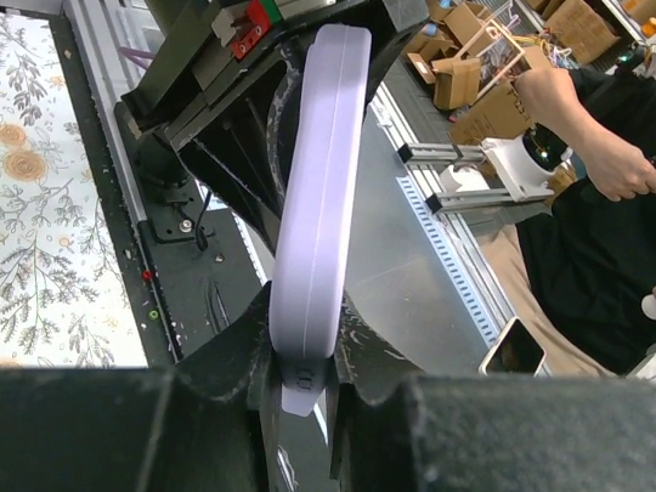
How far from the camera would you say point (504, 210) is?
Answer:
Maybe 1.005 meters.
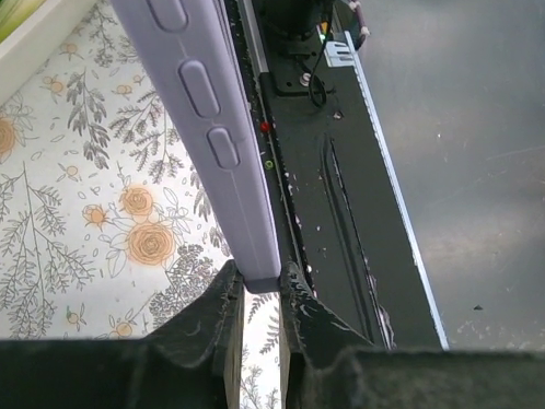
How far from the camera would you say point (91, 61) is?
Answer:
Maybe 0.429 meters.
